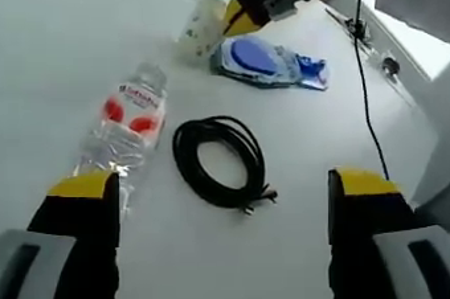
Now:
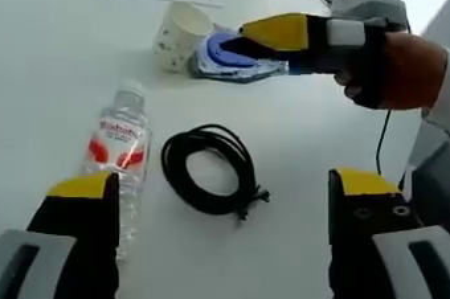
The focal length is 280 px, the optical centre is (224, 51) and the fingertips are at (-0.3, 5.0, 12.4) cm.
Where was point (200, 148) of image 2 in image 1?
[212, 139]
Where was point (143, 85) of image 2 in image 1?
[165, 68]
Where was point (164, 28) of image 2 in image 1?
[194, 16]
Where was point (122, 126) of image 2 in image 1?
[142, 93]
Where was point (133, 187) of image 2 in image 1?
[143, 157]
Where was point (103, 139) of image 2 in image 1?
[121, 100]
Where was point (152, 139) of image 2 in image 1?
[167, 118]
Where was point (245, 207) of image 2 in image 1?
[252, 203]
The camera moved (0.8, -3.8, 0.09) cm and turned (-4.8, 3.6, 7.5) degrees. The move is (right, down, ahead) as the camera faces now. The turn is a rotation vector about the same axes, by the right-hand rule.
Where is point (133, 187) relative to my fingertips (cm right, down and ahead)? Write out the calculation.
In image 1: (143, 157)
Lens distortion: too large to triangulate
Depth ≈ 18.7 cm
Right of the camera ≈ -6.9 cm
Down from the camera ≈ 10.4 cm
Offset = (right, down, depth) - fingertips = (-6.9, 10.4, 18.7) - (-0.3, 5.0, 12.4) = (-6.6, 5.4, 6.3) cm
Between the fingers? no
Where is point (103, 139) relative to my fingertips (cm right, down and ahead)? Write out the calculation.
In image 1: (121, 100)
Lens distortion: too large to triangulate
Depth ≈ 20.0 cm
Right of the camera ≈ -9.6 cm
Down from the camera ≈ 7.0 cm
Offset = (right, down, depth) - fingertips = (-9.6, 7.0, 20.0) - (-0.3, 5.0, 12.4) = (-9.3, 2.0, 7.6) cm
Between the fingers? no
